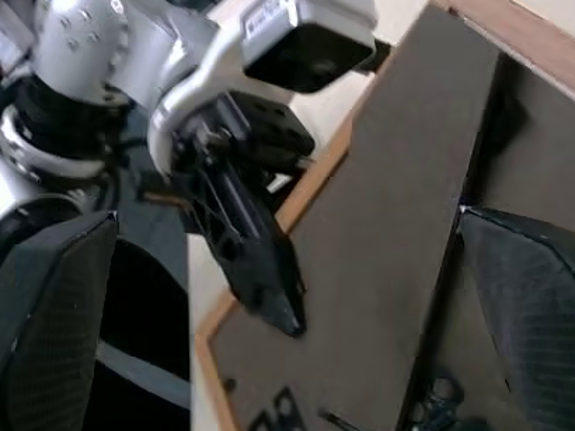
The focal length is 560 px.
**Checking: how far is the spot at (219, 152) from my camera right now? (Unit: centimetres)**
21.9 cm

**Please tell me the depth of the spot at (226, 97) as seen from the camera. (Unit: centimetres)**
22.3 cm

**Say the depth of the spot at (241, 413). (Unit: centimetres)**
22.2 cm

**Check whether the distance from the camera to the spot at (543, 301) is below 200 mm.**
yes

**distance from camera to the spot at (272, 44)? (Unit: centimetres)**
20.3 cm

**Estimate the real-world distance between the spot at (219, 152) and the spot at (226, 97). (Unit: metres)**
0.024 m

